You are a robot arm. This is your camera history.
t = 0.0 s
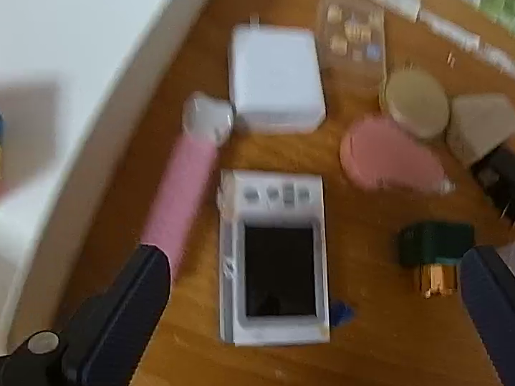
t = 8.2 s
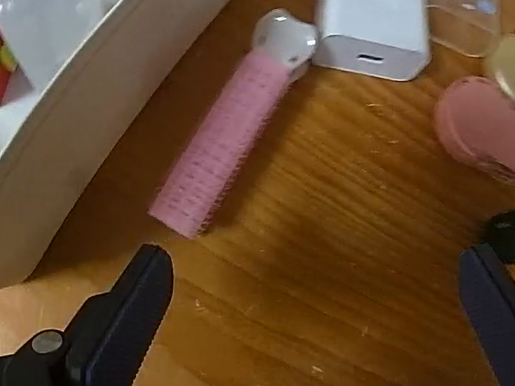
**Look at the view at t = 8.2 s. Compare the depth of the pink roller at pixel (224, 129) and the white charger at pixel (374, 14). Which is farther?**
the white charger

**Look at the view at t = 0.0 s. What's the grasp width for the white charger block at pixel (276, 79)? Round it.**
approx. 5 cm

